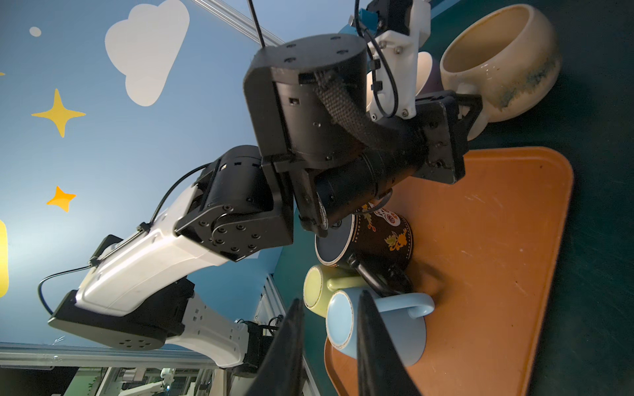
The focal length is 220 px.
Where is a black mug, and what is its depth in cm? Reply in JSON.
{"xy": [366, 245], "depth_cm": 29.6}
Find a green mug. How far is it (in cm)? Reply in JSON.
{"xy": [327, 279], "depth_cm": 32.7}
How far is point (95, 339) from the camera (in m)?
0.24
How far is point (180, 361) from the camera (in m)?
0.69
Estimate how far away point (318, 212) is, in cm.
15.4
